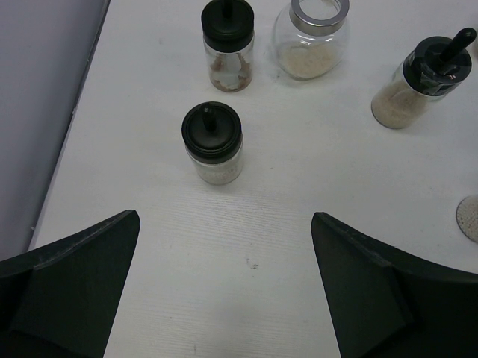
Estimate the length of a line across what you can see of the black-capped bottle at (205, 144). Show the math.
Physical size ~ 5.9 cm
Endpoints: (185, 148), (243, 138)
Size in the image = sqrt((243 - 185)**2 + (148 - 138)**2) = 59 px
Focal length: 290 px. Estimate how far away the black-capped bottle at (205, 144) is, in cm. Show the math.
Distance = focal length * physical size / size in the image = 290 * 5.9 / 59 = 29.0 cm
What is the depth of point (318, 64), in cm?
39.2
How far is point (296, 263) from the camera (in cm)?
36.1
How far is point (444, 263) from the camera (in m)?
0.35
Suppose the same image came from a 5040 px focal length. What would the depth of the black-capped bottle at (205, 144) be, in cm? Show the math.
Distance = focal length * physical size / size in the image = 5040 * 5.9 / 59 = 504.0 cm
